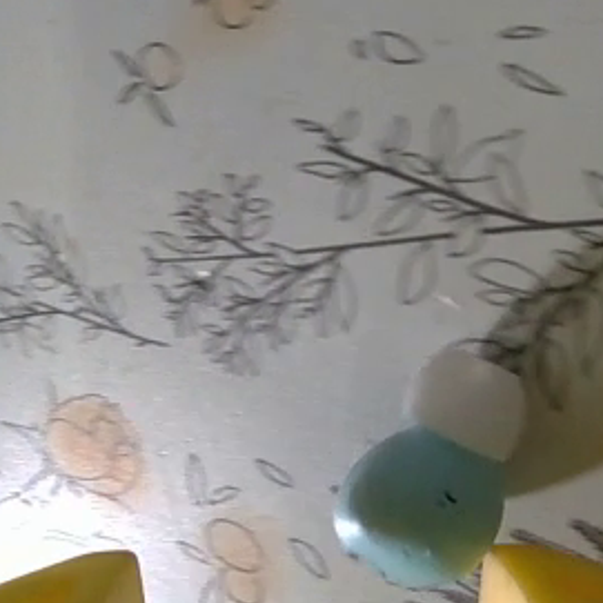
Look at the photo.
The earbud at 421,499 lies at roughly 9 centimetres from the camera.
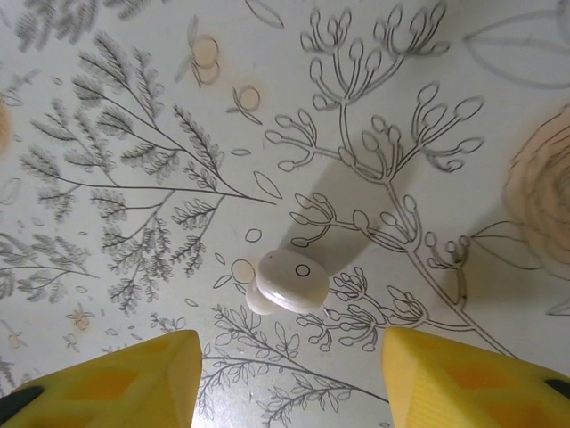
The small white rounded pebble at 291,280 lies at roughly 9 centimetres from the camera.
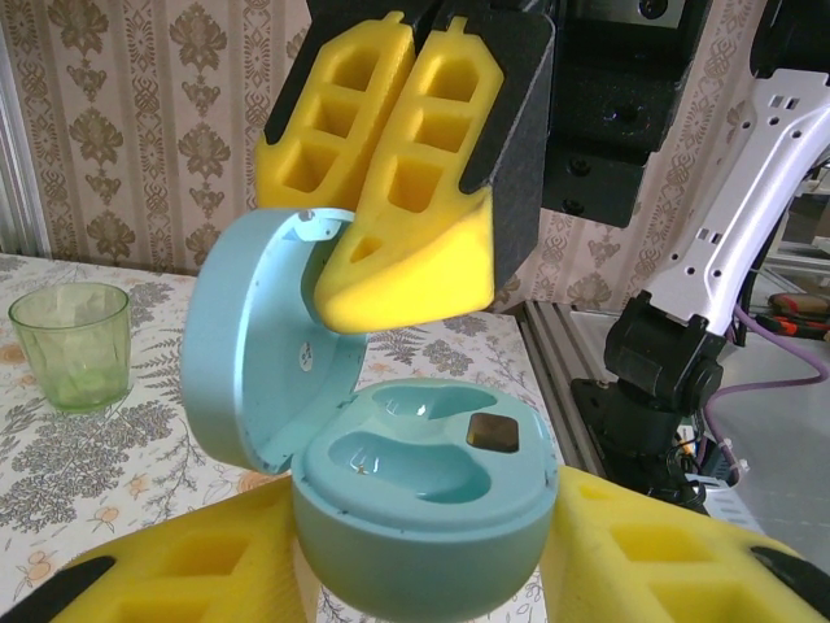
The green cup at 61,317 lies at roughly 43 centimetres from the camera.
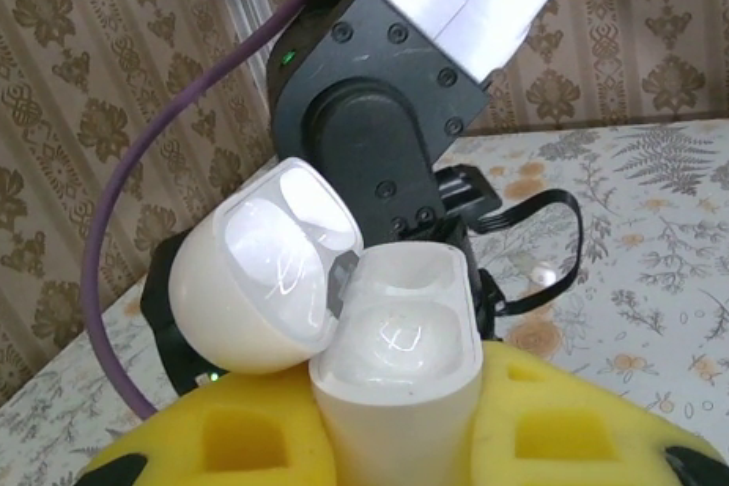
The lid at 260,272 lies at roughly 7 centimetres from the camera.
